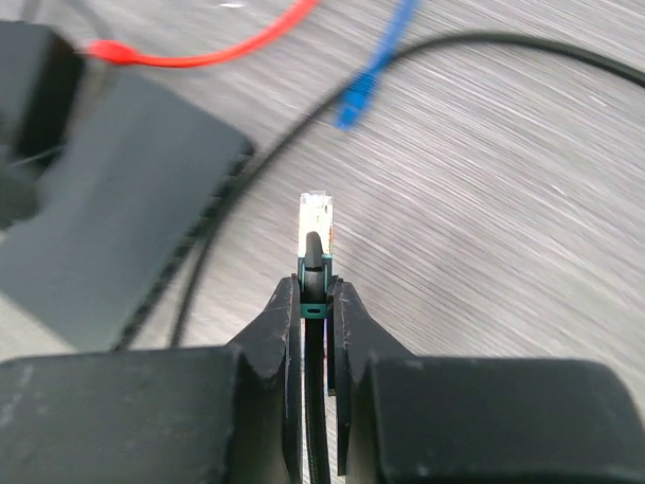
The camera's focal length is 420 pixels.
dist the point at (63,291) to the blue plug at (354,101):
211 millimeters
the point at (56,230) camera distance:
248 millimeters
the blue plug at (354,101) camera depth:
267 millimeters
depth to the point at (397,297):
243 millimeters
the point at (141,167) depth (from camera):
251 millimeters
